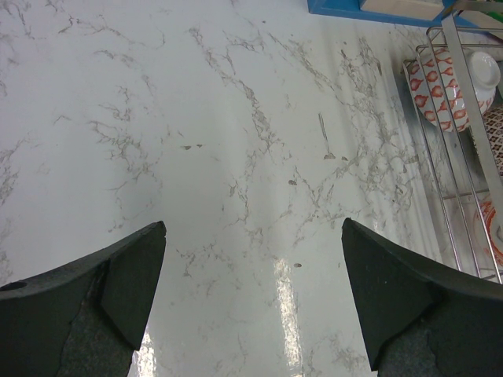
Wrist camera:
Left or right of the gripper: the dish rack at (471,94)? Right.
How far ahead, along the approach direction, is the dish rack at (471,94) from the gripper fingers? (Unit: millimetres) 197 mm.
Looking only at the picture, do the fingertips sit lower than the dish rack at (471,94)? Yes.
